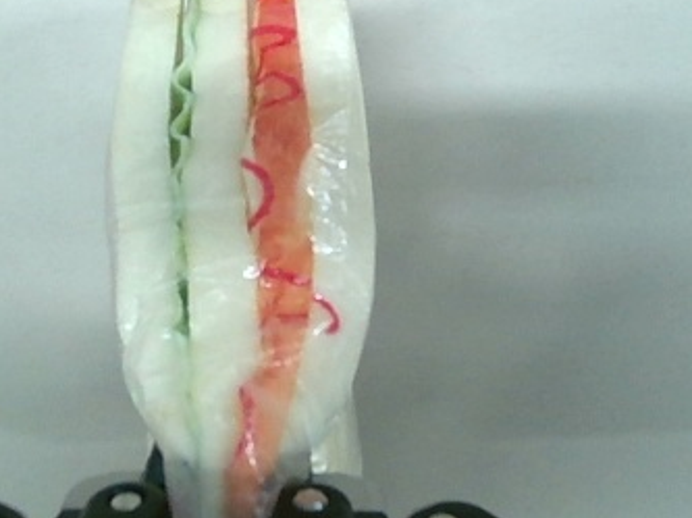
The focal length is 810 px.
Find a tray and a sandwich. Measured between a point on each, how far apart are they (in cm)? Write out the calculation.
Tray: at (630, 190), depth ≈ 27.1 cm
Sandwich: at (240, 294), depth ≈ 14.1 cm
Gap in the image plane ≈ 12.3 cm
Depth gap = 27.1 − 14.1 = 13.0 cm
Distance = √(gap in the image plane² + depth gap²) = √(12.3² + 13.0²) = 17.9 cm
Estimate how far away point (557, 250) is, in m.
0.28
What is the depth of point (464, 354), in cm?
28.8
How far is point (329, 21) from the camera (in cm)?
16.3
